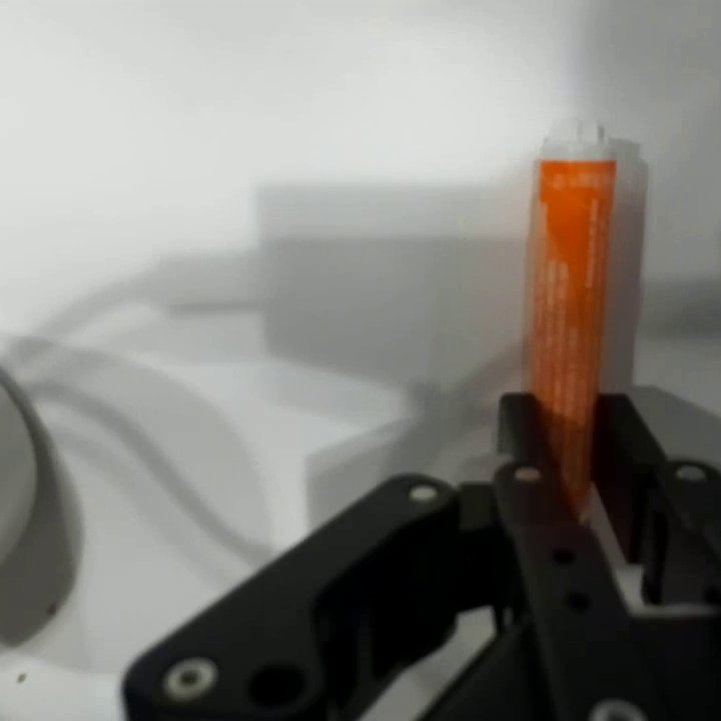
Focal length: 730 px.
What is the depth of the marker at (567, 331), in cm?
16.5
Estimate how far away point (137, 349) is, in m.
0.183
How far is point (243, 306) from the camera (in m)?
0.180
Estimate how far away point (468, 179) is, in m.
0.171
